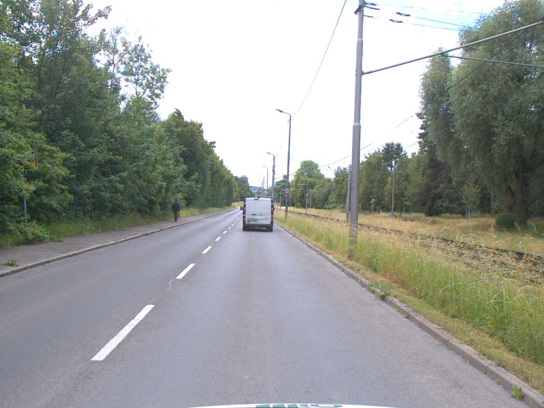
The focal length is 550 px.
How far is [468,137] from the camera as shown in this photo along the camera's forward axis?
4174 centimetres

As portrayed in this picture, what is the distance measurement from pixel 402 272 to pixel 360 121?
6.40m

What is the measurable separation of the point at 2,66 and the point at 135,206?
59.1ft

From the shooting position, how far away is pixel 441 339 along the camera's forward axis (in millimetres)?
6239

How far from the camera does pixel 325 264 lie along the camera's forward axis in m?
14.2

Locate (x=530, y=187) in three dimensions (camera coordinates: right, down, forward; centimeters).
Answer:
(2077, -126, 4414)

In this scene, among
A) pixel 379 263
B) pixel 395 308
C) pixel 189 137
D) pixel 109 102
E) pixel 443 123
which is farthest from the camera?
pixel 189 137

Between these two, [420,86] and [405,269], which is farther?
[420,86]

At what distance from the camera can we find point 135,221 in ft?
105

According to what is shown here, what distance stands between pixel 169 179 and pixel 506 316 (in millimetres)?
38686

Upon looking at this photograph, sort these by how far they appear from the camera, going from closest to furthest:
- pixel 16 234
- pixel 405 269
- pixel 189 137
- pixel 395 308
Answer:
1. pixel 395 308
2. pixel 405 269
3. pixel 16 234
4. pixel 189 137

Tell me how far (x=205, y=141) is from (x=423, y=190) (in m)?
31.1

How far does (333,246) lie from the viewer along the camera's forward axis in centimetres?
1903

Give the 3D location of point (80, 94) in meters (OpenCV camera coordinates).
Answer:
(-8.22, -4.48, 23.53)

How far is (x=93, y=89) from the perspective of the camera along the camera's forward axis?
2778cm

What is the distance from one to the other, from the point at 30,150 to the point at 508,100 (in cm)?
3413

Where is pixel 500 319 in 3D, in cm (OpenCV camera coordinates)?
(263, 127, 634)

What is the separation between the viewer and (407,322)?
724 centimetres

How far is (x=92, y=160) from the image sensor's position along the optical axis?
24.1 m

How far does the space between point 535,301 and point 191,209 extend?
5966cm

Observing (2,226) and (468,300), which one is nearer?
(468,300)

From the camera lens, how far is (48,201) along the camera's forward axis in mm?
18888

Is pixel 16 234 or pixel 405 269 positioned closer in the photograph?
pixel 405 269
